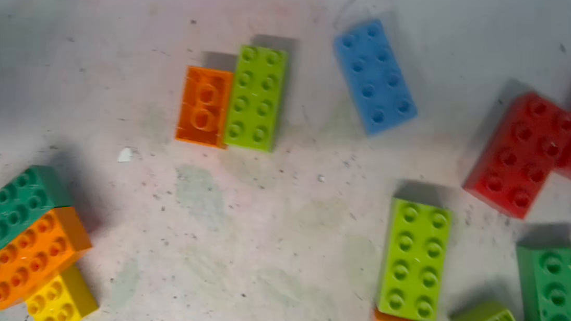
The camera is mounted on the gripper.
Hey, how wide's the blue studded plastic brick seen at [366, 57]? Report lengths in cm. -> Around 3 cm
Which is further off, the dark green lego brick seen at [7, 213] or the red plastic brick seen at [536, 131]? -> The dark green lego brick
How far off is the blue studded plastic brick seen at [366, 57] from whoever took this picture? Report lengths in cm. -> Around 23 cm
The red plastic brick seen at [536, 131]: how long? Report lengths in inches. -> Around 3 in
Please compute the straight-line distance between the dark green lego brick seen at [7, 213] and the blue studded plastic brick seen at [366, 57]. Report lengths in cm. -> Around 27 cm
